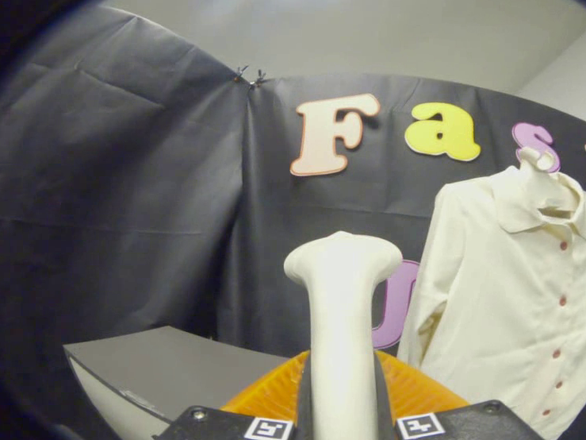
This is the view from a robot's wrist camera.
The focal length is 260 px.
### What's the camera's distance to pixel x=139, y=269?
51.0 cm

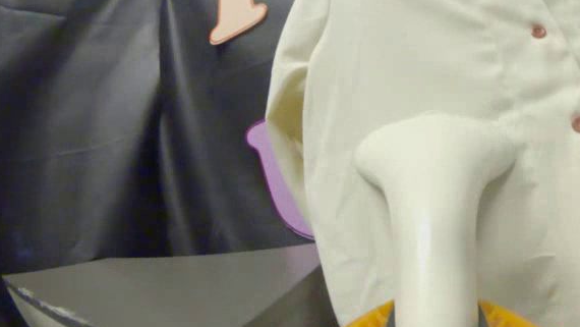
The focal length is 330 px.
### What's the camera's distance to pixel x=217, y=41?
76.7 cm

